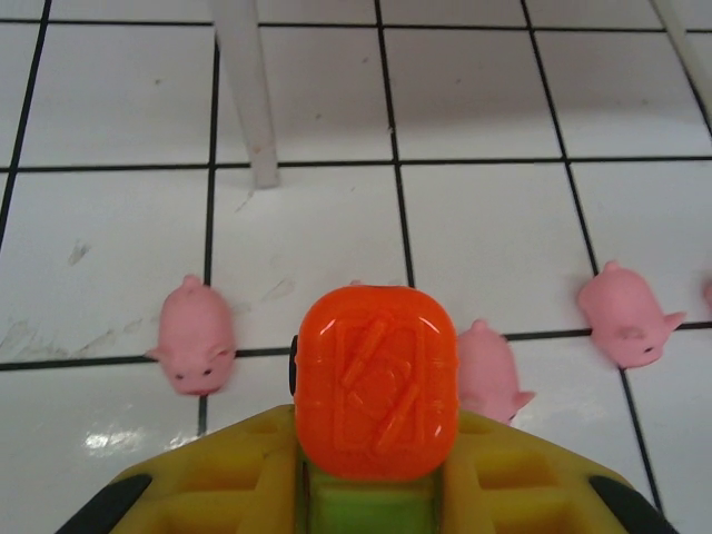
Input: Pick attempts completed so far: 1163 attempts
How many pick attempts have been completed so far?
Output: 1163 attempts have been completed so far.
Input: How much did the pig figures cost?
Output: I can't tell their price from a photo.
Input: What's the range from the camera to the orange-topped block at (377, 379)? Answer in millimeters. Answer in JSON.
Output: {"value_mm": 69}
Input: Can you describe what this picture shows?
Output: A yellow gripper with black parts holds an orange-topped object above a white tiled surface where several pink pig figures are scattered.
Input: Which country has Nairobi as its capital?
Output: Nairobi is the capital of Kenya.
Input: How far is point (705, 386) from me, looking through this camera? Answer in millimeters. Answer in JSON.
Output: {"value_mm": 215}
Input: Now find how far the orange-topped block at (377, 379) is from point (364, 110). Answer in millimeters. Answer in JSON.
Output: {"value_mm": 215}
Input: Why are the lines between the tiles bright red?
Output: They aren't red; the lines between the tiles are dark, close to black.
